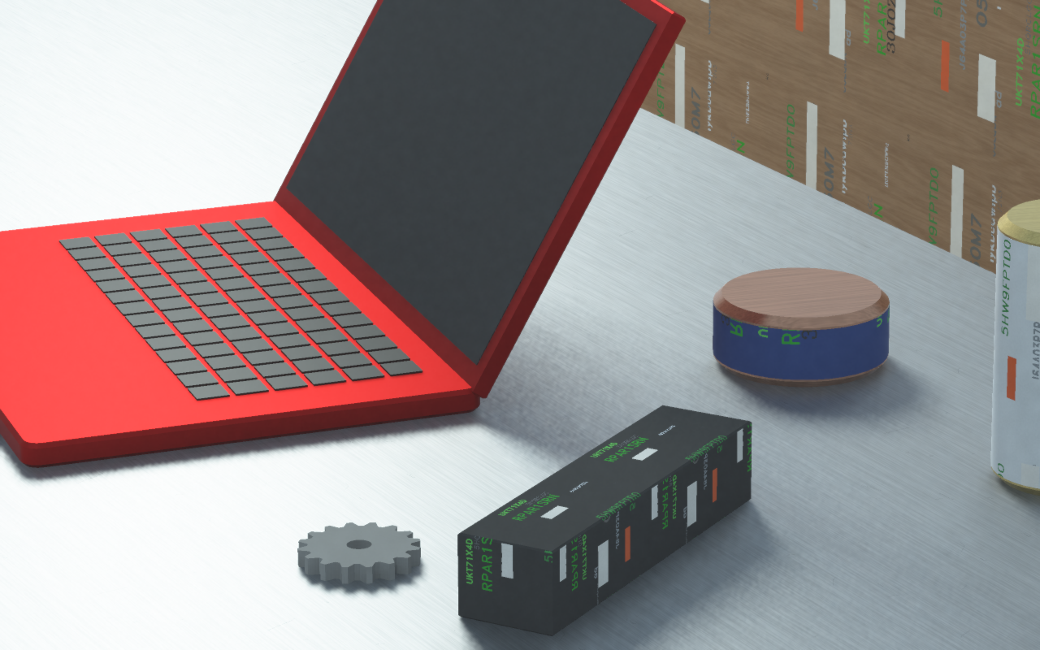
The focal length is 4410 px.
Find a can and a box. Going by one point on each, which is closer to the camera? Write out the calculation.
Can: at (800, 327), depth ~ 208.7 cm
Box: at (603, 520), depth ~ 183.5 cm
Depths: 183.5 < 208.7
Closer to the camera: box
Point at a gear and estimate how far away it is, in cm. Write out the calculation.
Location: (359, 552)
Opposite edges: (297, 553), (420, 553)
Size in pixels = 420 - 297 = 123 px
Real size ~ 5.2 cm
Distance from the camera = focal length * real size / size in pixels = 4410 * 5.2 / 123 = 186.4 cm
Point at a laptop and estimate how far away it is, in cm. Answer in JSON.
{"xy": [343, 249], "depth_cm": 225.4}
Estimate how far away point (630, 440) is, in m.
1.923
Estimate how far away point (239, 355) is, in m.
2.114
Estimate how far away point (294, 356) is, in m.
2.109
